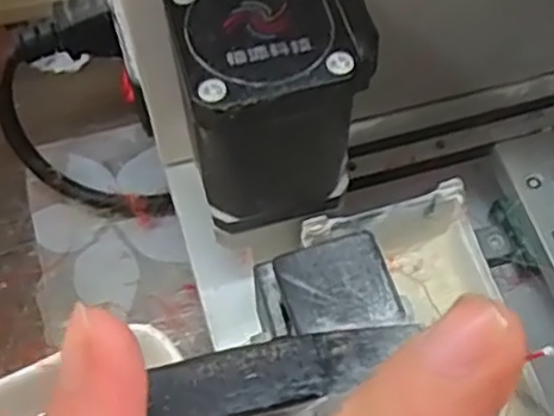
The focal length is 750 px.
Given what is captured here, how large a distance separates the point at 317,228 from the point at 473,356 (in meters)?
0.131

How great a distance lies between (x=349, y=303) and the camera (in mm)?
135

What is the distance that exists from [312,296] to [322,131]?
0.073 m

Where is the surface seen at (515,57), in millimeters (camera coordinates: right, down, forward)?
(86, -54, 277)

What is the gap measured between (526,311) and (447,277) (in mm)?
30

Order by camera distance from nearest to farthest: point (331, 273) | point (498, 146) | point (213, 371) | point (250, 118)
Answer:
1. point (213, 371)
2. point (331, 273)
3. point (250, 118)
4. point (498, 146)

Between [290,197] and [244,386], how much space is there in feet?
0.353

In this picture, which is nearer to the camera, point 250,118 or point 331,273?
point 331,273

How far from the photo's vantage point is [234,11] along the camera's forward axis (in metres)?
0.192

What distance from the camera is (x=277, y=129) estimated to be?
189 millimetres

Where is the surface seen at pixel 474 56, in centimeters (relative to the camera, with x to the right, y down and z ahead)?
(7.0, -5.3, 27.2)

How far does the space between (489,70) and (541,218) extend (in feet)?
0.223

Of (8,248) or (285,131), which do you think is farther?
(8,248)

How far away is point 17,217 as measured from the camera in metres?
0.291

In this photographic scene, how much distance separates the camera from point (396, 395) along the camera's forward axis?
0.094m

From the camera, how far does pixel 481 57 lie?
0.274 metres

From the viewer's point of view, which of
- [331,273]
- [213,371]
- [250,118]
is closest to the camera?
[213,371]

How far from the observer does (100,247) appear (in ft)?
0.929

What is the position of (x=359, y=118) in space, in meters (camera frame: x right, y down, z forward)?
(0.031, -0.033, 0.288)

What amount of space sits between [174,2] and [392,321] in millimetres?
104

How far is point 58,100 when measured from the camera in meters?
0.319

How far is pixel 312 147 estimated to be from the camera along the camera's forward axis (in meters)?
0.203

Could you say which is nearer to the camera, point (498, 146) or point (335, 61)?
point (335, 61)
